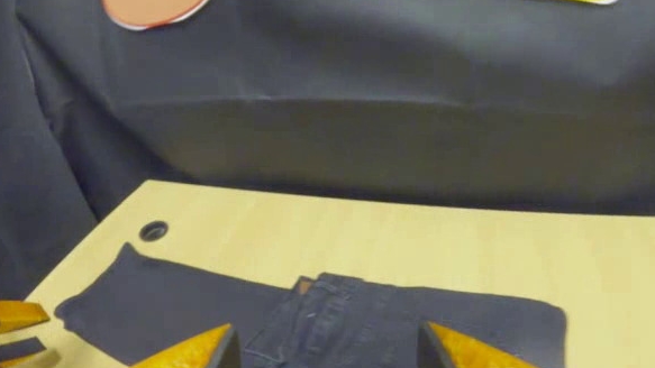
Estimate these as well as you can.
(1) Say the depth of the wooden table at 506,255.
A: 42.8 cm
B: 84.3 cm
Solution: A
(2) What is the distance between the camera and the point at 255,40?
A: 44.5 cm
B: 30.7 cm
Solution: A
(3) For this photo, is the point at 58,323 or the point at 66,278 closer to the camera?
A: the point at 58,323
B: the point at 66,278
Solution: A
(4) How far do you reckon the wooden table at 506,255 is from the point at 58,323?
A: 16.3 cm
B: 8.2 cm
C: 64.4 cm
D: 32.4 cm
Solution: C
(5) Is the point at 481,355 less than 8 cm away from where the picture was taken?
A: Yes
B: No
Solution: B
(6) what is distance of the point at 291,324 to the camera
A: 72.3 cm
B: 34.1 cm
C: 16.1 cm
Solution: B
(7) The point at 66,278 and the point at 481,355: distance?
A: 39.7 cm
B: 61.8 cm
Solution: B
(8) camera to the point at 256,285 distance pls
A: 83.0 cm
B: 43.0 cm
Solution: B
